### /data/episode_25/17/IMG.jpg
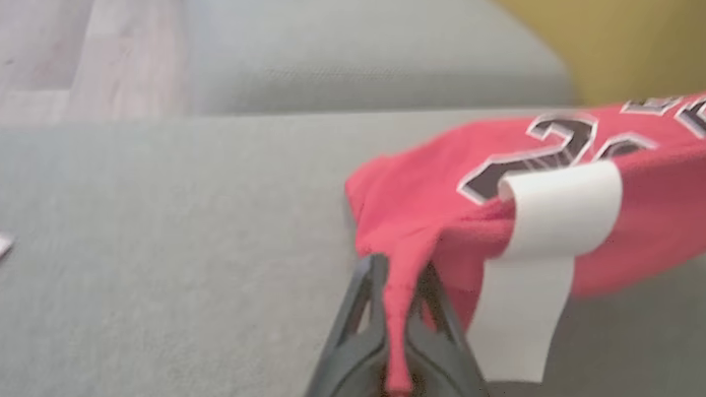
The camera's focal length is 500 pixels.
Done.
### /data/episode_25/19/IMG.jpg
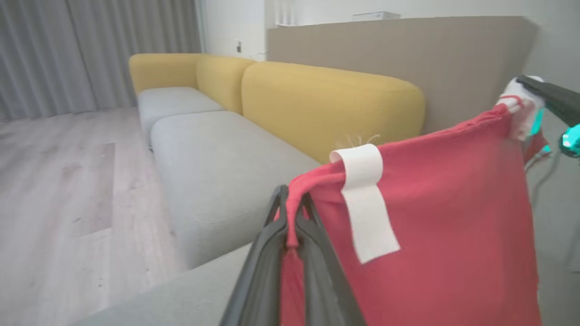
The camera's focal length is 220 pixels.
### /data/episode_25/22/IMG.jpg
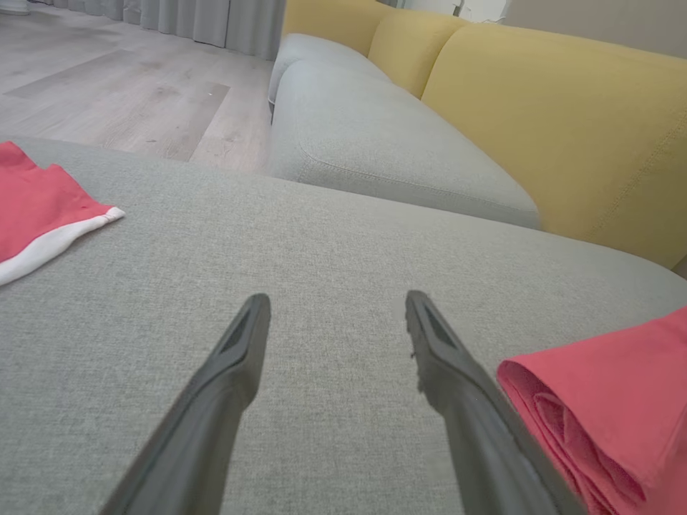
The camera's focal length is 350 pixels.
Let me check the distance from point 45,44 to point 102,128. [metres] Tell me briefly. Roughly 1.258 meters.
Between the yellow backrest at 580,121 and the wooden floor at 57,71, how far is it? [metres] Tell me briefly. Around 2.108 meters.
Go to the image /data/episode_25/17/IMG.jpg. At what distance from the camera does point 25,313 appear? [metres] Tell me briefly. Estimated at 0.262 meters.
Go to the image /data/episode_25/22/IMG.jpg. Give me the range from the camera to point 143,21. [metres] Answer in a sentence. The camera is 3.008 meters from point 143,21.
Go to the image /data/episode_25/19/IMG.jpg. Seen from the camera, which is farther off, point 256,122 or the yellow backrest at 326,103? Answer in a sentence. Point 256,122 sits farther back.
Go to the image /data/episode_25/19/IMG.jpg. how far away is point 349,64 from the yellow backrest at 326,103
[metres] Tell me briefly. ~0.393 meters
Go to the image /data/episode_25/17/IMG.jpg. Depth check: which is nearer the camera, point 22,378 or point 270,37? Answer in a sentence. That would be point 22,378.
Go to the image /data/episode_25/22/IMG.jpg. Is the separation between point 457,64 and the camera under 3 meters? Yes.
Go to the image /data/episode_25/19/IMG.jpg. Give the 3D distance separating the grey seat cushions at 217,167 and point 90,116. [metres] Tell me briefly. roughly 2.796 meters
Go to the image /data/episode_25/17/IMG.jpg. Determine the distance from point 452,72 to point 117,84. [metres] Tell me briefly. Roughly 0.883 meters in a straight line.
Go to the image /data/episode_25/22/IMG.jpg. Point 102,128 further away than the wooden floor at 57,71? No.
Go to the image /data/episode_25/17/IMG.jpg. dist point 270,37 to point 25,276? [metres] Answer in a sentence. They're about 0.478 meters apart.
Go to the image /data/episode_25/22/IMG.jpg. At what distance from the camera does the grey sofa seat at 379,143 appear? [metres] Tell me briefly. Estimated at 0.704 meters.
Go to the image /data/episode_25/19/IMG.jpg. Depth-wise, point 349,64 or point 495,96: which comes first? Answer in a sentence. Point 495,96 sits closer.
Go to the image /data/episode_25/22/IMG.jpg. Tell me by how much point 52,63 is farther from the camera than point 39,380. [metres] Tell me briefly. By about 1.503 meters.
